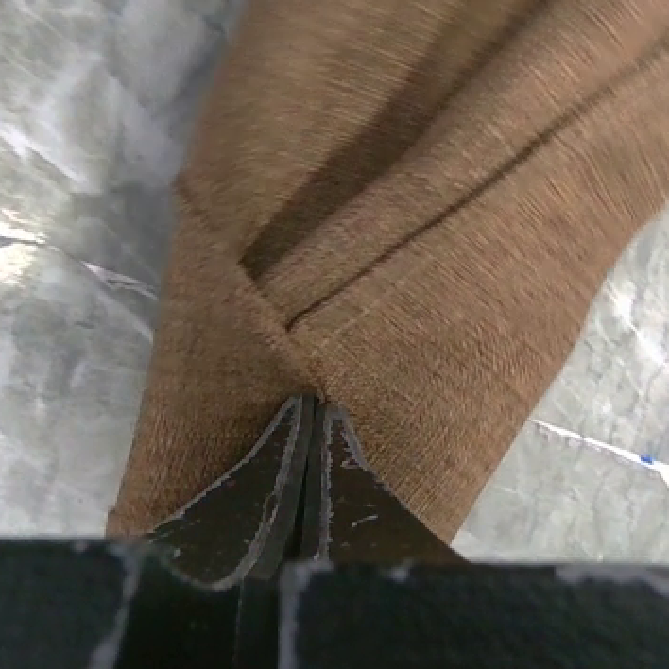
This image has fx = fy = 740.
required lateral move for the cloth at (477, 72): Right.
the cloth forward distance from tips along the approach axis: 5.5 cm.
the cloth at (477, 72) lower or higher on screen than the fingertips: Higher.
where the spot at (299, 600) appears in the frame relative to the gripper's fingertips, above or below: Below.
